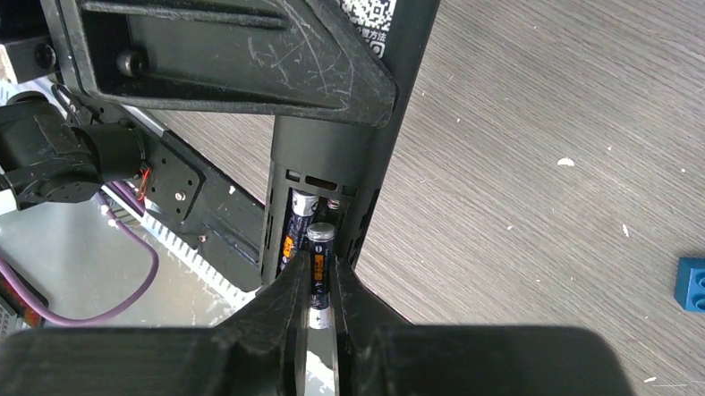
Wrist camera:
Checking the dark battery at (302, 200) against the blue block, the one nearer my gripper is the dark battery.
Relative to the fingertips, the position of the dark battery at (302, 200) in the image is higher.
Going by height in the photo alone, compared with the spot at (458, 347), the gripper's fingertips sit higher.
